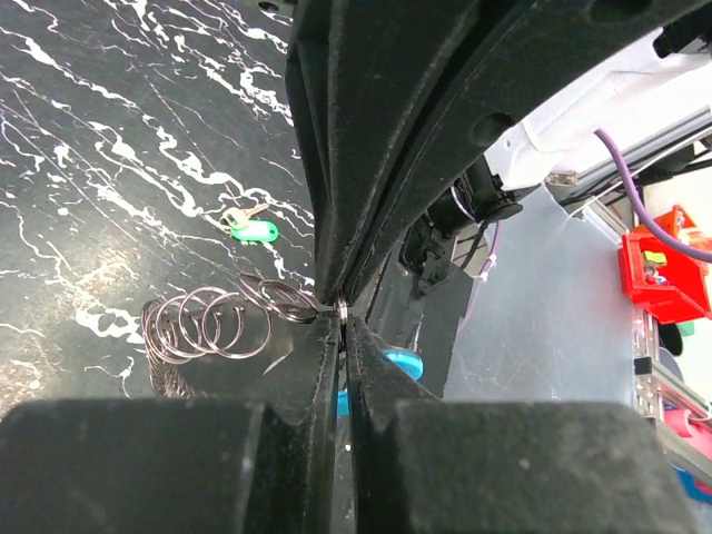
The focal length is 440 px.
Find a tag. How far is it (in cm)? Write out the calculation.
Position in the image: (260, 230)
Opposite edges: (230, 231), (278, 231)
Size in pixels = 278 − 230 = 48 px
Real size ≈ 4.9 cm
Distance from the camera = focal length × real size ÷ size in pixels = 440 × 4.9 ÷ 48 = 44.9 cm
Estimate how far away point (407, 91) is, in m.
0.082
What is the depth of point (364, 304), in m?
0.484
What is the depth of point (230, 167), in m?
0.448
